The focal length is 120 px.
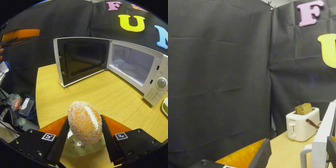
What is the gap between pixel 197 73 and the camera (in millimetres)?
781

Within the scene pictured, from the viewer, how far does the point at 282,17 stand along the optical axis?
115.5 centimetres

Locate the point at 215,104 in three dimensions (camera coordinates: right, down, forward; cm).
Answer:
(-27.1, 15.9, 82.9)

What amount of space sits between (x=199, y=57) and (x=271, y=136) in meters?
0.994

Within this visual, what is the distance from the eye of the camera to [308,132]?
0.572 meters

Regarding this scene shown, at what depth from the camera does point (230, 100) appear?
2.937 ft

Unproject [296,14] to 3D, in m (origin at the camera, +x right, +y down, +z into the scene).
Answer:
(0.392, -0.854, 1.032)

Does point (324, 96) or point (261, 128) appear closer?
point (324, 96)

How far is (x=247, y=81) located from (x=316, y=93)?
1.870ft

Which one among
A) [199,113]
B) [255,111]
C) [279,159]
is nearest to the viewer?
[279,159]

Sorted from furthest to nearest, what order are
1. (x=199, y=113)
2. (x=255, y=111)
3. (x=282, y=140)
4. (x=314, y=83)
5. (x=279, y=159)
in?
(x=255, y=111)
(x=314, y=83)
(x=199, y=113)
(x=282, y=140)
(x=279, y=159)

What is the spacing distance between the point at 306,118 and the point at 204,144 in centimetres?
72.9

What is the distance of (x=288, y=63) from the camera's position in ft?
3.313

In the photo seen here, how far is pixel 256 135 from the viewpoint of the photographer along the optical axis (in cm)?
96.4

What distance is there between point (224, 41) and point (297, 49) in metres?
0.634

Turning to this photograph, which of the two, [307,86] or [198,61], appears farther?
[307,86]

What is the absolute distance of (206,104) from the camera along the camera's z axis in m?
0.798

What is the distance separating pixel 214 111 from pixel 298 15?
4.122 ft

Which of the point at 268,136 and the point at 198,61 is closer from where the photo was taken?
the point at 198,61

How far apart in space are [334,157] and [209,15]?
1.137m

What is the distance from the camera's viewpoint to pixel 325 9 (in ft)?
2.585

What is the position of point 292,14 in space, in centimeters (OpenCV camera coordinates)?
(35.4, -85.0, 105.9)

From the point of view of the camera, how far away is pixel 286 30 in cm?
109.2
